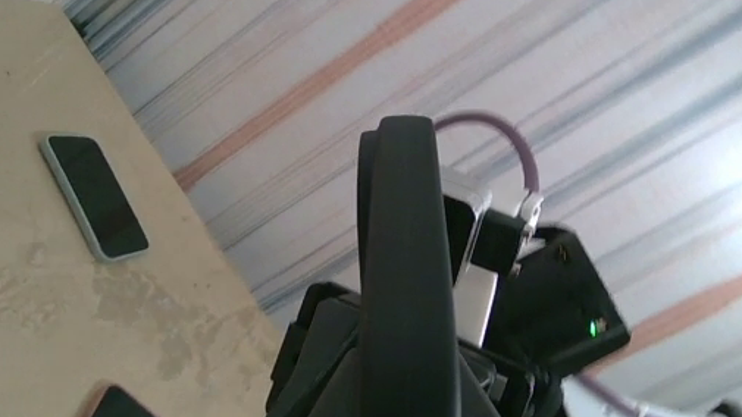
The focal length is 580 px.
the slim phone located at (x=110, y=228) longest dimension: 15.4 cm
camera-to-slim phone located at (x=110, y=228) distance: 60.4 cm
